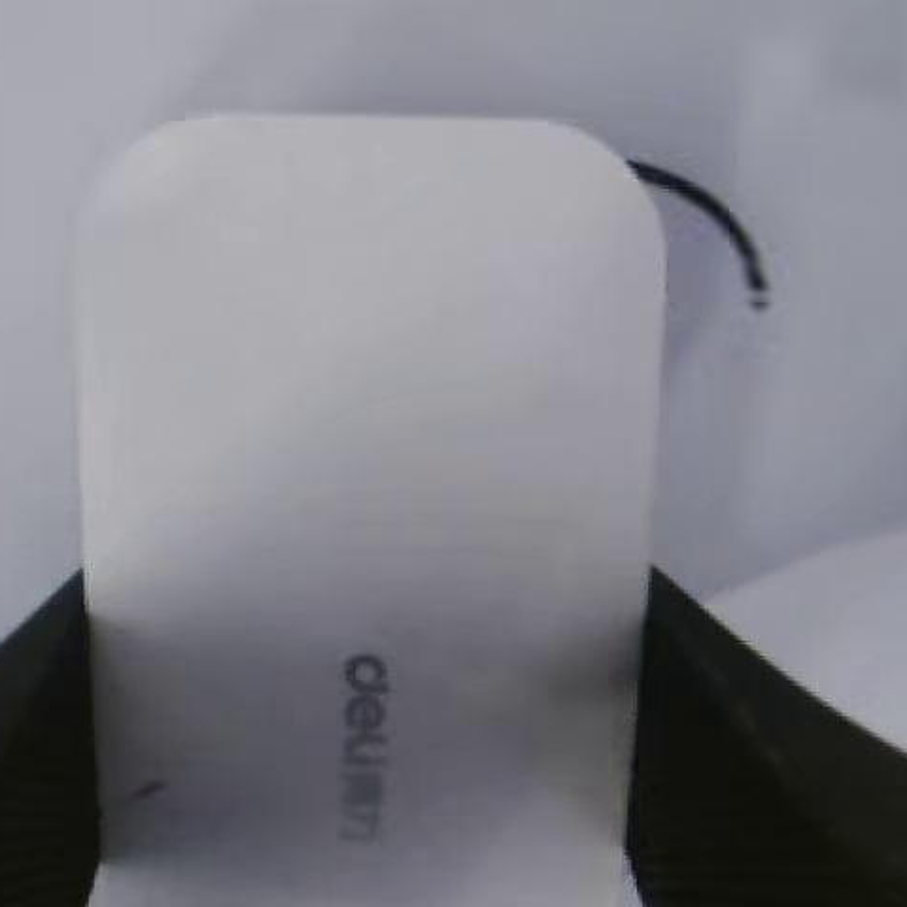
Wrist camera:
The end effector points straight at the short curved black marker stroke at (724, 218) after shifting 2.0 inches to the right and 1.8 inches up.
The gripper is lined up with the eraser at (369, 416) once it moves 0.0 inches to the right and 1.4 inches up.
